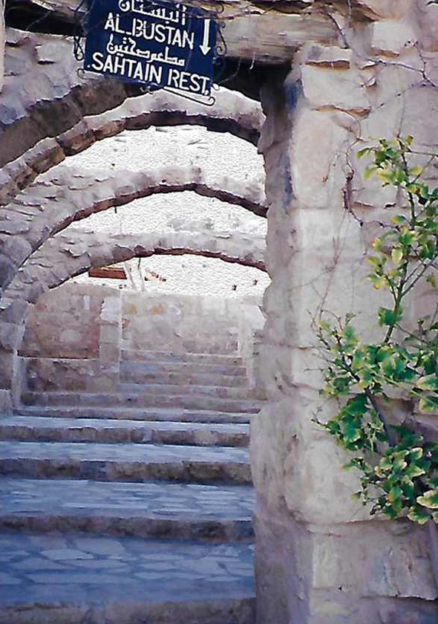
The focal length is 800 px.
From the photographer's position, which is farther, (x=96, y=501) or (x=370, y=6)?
(x=96, y=501)

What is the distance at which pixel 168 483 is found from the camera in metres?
5.92

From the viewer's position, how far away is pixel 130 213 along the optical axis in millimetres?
11838

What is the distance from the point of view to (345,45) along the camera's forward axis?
291 cm

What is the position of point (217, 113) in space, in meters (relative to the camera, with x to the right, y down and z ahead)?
(-0.02, -1.66, 6.65)

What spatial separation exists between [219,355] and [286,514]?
8097mm

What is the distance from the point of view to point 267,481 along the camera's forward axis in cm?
315

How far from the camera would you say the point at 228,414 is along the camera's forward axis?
866cm

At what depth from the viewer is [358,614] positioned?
2.81 metres

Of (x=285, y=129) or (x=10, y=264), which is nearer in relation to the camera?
(x=285, y=129)

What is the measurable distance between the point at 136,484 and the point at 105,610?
234 cm

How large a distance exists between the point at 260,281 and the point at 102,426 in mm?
7569

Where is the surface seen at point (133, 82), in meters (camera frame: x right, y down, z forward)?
(-0.30, -0.81, 2.77)

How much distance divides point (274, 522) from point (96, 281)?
454 inches

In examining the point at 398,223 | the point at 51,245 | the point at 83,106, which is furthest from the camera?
the point at 51,245

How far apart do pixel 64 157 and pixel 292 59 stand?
435 centimetres

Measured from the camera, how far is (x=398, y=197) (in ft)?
9.51

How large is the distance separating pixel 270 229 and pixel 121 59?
37.6 inches

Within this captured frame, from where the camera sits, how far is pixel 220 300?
11.6 metres

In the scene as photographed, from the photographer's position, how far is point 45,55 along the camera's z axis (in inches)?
215

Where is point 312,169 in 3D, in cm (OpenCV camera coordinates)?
(34, -51, 287)

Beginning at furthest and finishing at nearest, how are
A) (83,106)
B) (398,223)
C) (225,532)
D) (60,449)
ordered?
(60,449)
(83,106)
(225,532)
(398,223)

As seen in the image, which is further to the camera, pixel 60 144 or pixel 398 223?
pixel 60 144
